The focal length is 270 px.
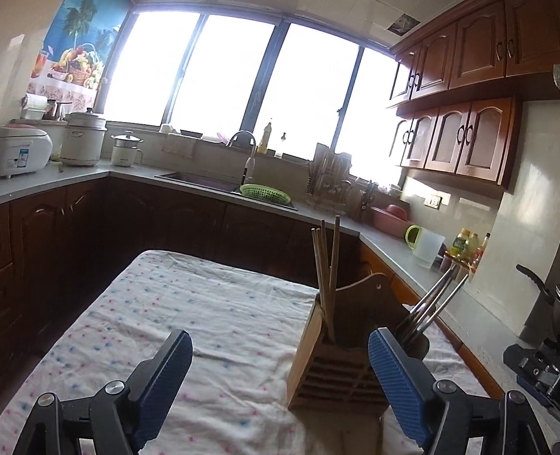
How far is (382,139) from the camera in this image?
201.3cm

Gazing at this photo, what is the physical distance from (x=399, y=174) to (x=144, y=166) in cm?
195.6

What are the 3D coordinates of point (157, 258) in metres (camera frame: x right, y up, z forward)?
(-0.285, -0.067, 0.579)

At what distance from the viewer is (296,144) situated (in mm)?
2002

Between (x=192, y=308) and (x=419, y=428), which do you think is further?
(x=192, y=308)

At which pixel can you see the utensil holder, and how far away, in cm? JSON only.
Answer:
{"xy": [338, 381], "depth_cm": 27.5}

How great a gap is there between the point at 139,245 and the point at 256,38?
1779mm

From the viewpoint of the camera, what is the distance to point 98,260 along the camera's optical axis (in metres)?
1.341

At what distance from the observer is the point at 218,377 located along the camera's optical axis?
30.9 cm

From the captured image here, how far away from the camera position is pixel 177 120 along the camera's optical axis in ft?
6.290

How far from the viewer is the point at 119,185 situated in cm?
127.8

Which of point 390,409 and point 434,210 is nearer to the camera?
point 390,409

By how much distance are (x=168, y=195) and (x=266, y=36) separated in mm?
1535

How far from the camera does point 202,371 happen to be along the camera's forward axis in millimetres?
310

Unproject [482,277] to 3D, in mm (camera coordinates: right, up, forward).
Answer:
(803, -171, 838)

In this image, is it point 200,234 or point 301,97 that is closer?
point 200,234

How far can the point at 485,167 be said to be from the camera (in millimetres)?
888

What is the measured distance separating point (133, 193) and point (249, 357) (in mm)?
1247
